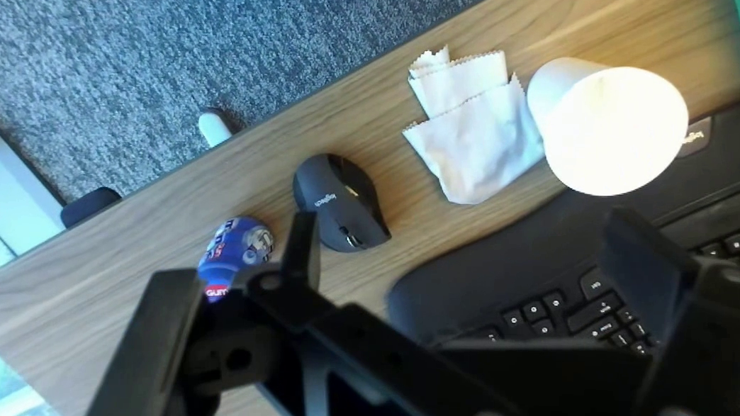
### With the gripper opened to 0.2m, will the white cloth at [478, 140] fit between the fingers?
yes

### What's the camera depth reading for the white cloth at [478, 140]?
around 0.448m

